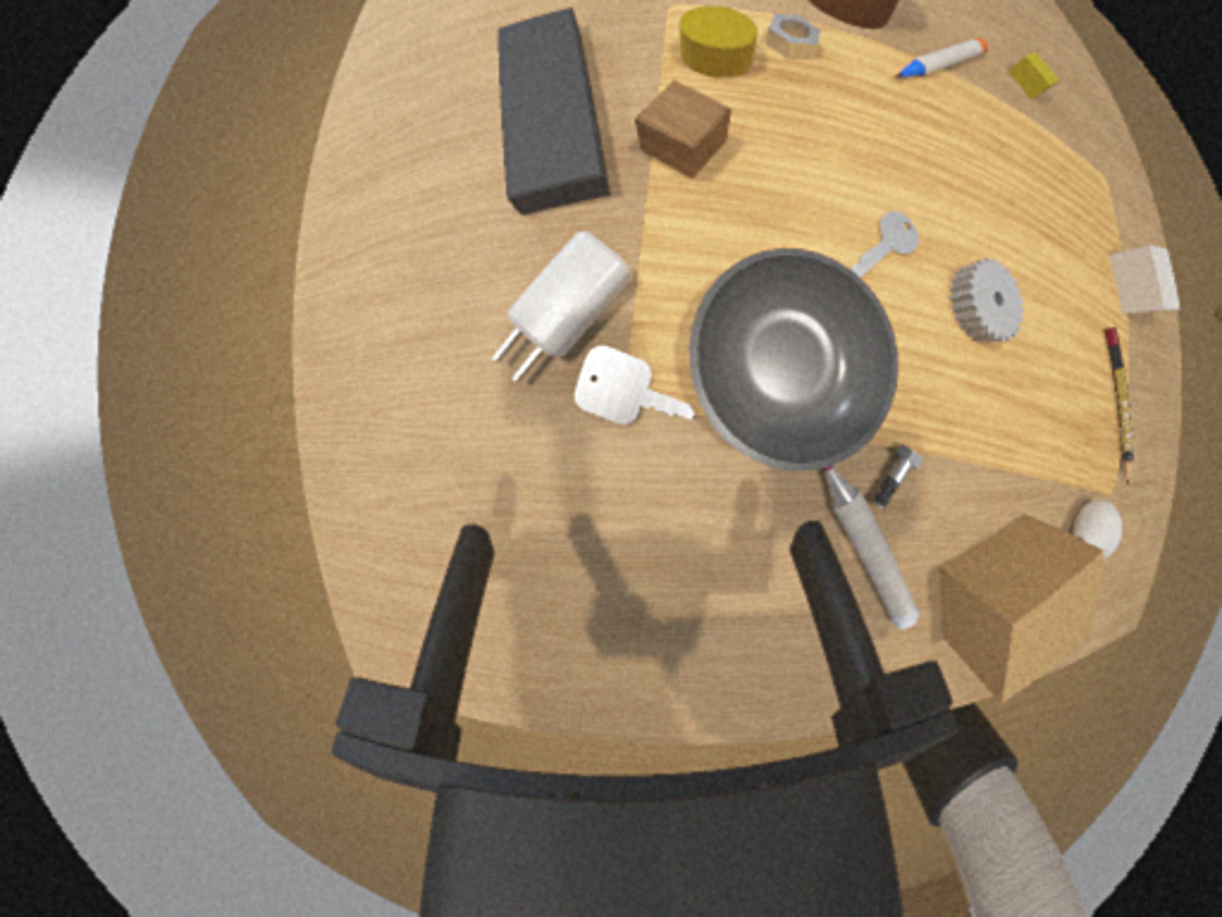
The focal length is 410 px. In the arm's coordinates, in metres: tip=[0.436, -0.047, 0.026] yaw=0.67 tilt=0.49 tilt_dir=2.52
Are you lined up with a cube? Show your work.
Cube: at (683, 127)
Going straight down, the gripper lands at: (656, 493)
Offset right in the image ~ 0.013 m
Offset up in the image ~ 0.149 m
Image right, in the arm's axes = (cos(yaw), sin(yaw)) = (cos(0.67), sin(0.67)) = (0.784, 0.621)
Image up, in the arm's axes = (-sin(yaw), cos(yaw)) = (-0.621, 0.784)
Move = offset right * image right + offset up * image up = 0.013 * (0.784, 0.621) + 0.149 * (-0.621, 0.784) = (-0.082, 0.125) m
Goal = tip + move = (0.436, -0.047) + (-0.082, 0.125) = (0.354, 0.078) m
Distance to move = sqrt((-0.082)**2 + 0.125**2) = 0.149 m
Lined up (within 0.02 m)? 0.149 >= 0.02, so no
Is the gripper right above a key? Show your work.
Key: at (621, 388)
Going straight down, the gripper lands at: (656, 493)
Offset right in the image ~ -0.015 m
Offset up in the image ~ 0.045 m
Image right, in the arm's axes = (cos(yaw), sin(yaw)) = (cos(0.67), sin(0.67)) = (0.784, 0.621)
Image up, in the arm's axes = (-sin(yaw), cos(yaw)) = (-0.621, 0.784)
Move = offset right * image right + offset up * image up = -0.015 * (0.784, 0.621) + 0.045 * (-0.621, 0.784) = (-0.040, 0.026) m
Goal = tip + move = (0.436, -0.047) + (-0.040, 0.026) = (0.396, -0.021) m
Distance to move = sqrt((-0.040)**2 + 0.026**2) = 0.048 m
Lined up (within 0.02 m)? 0.048 >= 0.02, so no
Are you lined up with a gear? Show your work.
Gear: at (979, 302)
Going straight down, the gripper lands at: (656, 493)
Offset right in the image ~ 0.147 m
Offset up in the image ~ 0.092 m
Image right, in the arm's axes = (cos(yaw), sin(yaw)) = (cos(0.67), sin(0.67)) = (0.784, 0.621)
Image up, in the arm's axes = (-sin(yaw), cos(yaw)) = (-0.621, 0.784)
Move = offset right * image right + offset up * image up = 0.147 * (0.784, 0.621) + 0.092 * (-0.621, 0.784) = (0.058, 0.163) m
Goal = tip + move = (0.436, -0.047) + (0.058, 0.163) = (0.494, 0.116) m
Distance to move = sqrt(0.058**2 + 0.163**2) = 0.173 m
Lined up (within 0.02 m)? 0.173 >= 0.02, so no
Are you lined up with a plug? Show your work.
Plug: at (566, 299)
Going straight down, the gripper lands at: (656, 493)
Offset right in the image ~ -0.033 m
Offset up in the image ~ 0.080 m
Image right, in the arm's axes = (cos(yaw), sin(yaw)) = (cos(0.67), sin(0.67)) = (0.784, 0.621)
Image up, in the arm's axes = (-sin(yaw), cos(yaw)) = (-0.621, 0.784)
Move = offset right * image right + offset up * image up = -0.033 * (0.784, 0.621) + 0.080 * (-0.621, 0.784) = (-0.076, 0.042) m
Goal = tip + move = (0.436, -0.047) + (-0.076, 0.042) = (0.360, -0.005) m
Distance to move = sqrt((-0.076)**2 + 0.042**2) = 0.087 m
Lined up (within 0.02 m)? 0.087 >= 0.02, so no
